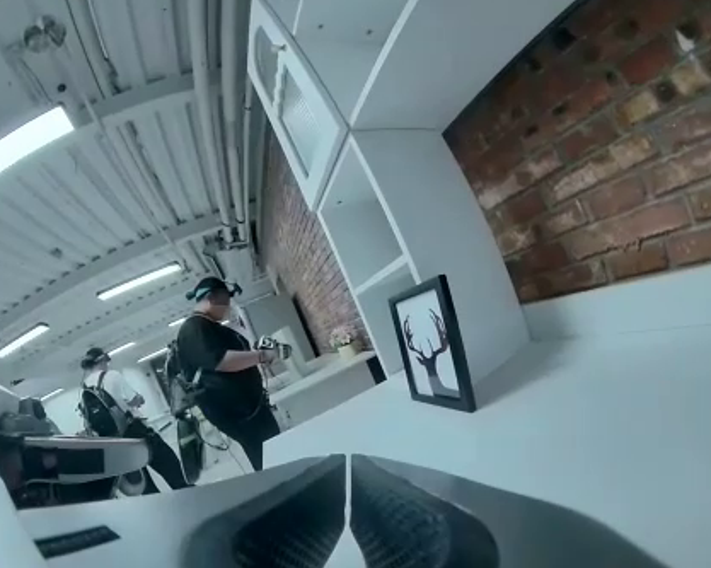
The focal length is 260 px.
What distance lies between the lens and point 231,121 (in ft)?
5.372

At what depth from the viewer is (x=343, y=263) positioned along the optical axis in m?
0.679

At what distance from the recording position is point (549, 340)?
1.444 ft

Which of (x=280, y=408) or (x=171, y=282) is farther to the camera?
(x=171, y=282)

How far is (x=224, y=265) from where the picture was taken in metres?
3.931

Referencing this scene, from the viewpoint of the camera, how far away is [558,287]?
484mm

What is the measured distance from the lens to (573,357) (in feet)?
1.080

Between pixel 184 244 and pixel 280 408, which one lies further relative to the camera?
pixel 184 244

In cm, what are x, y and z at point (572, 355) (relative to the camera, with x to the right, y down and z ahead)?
(35.6, 10.3, 33.6)

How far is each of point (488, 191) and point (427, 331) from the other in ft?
1.333

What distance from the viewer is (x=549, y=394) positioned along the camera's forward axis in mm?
271

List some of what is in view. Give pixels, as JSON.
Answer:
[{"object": "person", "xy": [224, 369]}, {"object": "table", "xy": [699, 403]}]

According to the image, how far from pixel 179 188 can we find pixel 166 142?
2.267 feet

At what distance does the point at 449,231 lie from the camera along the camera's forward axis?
46.7cm

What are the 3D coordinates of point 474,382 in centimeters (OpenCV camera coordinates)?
(21.2, 16.8, 40.3)

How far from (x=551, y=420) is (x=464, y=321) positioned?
8.80 inches

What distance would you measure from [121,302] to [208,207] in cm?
207.3
